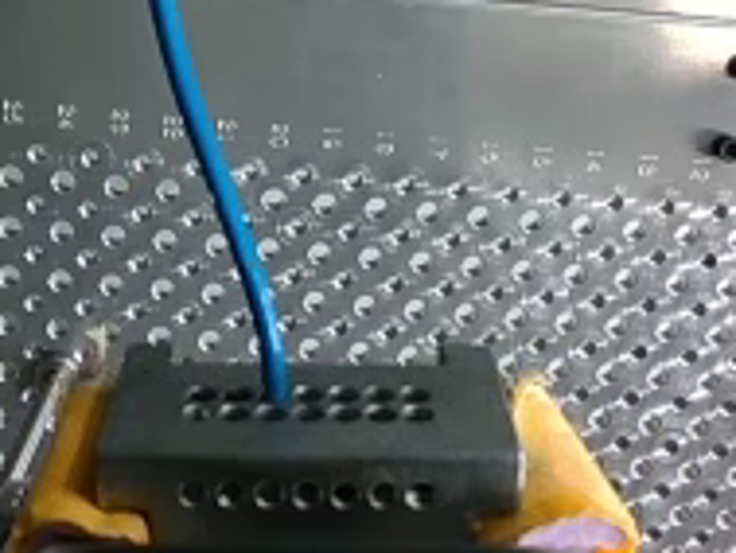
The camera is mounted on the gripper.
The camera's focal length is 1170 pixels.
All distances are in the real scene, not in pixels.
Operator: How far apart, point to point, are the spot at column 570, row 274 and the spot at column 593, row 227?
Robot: 0.8 inches
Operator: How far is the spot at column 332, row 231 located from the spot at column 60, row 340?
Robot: 4.6 inches
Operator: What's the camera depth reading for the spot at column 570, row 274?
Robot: 18.4 inches
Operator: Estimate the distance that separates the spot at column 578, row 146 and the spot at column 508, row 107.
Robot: 1.2 inches
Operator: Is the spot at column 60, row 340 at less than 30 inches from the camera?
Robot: Yes
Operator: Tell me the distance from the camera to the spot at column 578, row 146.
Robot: 17.6 inches
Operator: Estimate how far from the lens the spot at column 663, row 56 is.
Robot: 17.3 inches
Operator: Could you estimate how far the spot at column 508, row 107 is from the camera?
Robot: 17.3 inches
